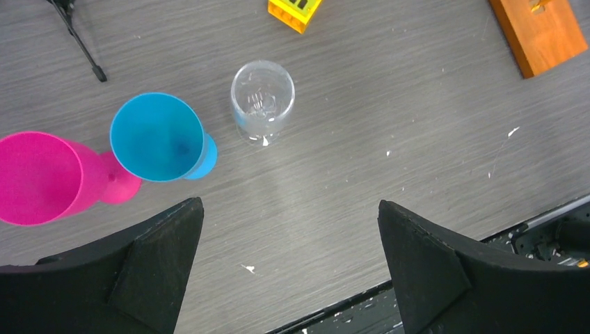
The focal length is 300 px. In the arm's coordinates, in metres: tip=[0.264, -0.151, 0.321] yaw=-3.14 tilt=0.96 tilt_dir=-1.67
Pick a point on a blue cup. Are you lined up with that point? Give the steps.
Blue cup: pixel (165, 149)
Where the gripper would land if lowered straight down: (263, 195)
Gap right in the image ≈ -0.124 m
Gap up in the image ≈ 0.057 m
Image right, in the arm's axes = (cos(yaw), sin(yaw)) = (cos(-3.14), sin(-3.14)) = (-1.000, -0.002)
Image up, in the arm's axes = (-sin(yaw), cos(yaw)) = (0.002, -1.000)
Move = gap right · image right + gap up · image up = -0.124 · (-1.000, -0.002) + 0.057 · (0.002, -1.000) = (0.124, -0.057) m
New position = tip + move = (0.264, -0.151) + (0.124, -0.057) = (0.388, -0.208) m
Length of the move = √(0.124² + (-0.057)²) = 0.136 m
Lined up (within 0.02 m)? 0.136 ≥ 0.02, so no
